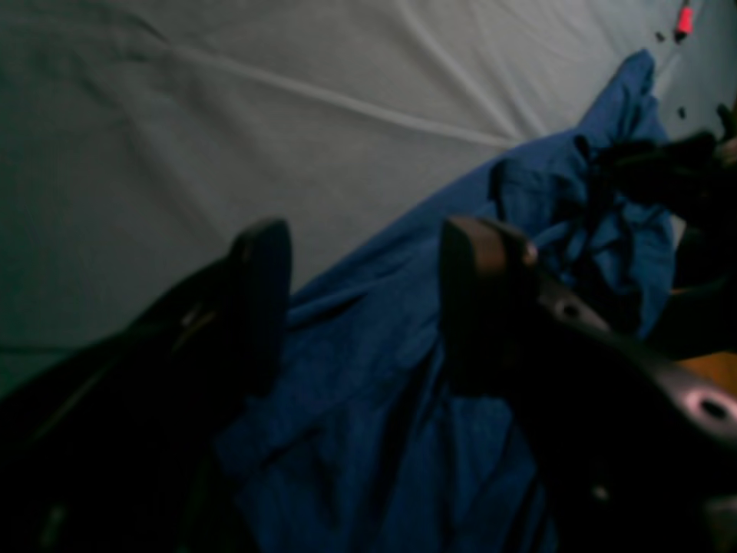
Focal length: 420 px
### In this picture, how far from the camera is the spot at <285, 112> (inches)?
9.9

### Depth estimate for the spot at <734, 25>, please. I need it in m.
0.808

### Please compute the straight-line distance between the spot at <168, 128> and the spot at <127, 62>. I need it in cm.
3.7

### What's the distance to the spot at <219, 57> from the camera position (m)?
0.236

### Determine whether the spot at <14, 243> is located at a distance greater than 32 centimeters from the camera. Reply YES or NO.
NO.

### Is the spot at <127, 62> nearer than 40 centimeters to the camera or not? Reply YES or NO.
YES.

